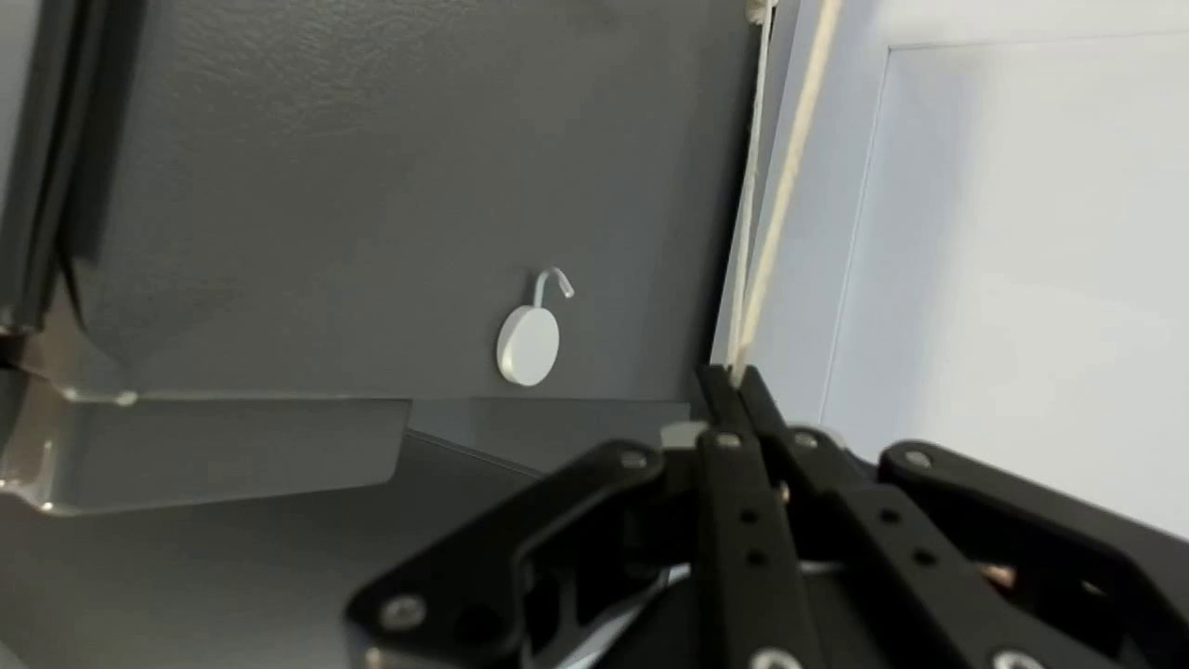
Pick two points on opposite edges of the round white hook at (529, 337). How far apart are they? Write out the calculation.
Physical span: about 5.2 cm
Edge pixels: (516, 383), (550, 267)
Apparent span = sqrt((550 - 516)^2 + (383 - 267)^2) = 121 px
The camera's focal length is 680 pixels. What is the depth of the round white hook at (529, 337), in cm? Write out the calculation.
Distance = focal length * physical span / apparent span = 680 * 5.2 / 121 = 29.2 cm
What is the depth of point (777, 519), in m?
0.097
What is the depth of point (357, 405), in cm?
23.5
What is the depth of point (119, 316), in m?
0.163
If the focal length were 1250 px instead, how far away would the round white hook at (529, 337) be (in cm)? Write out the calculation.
Distance = focal length * physical span / apparent span = 1250 * 5.2 / 121 = 53.7 cm
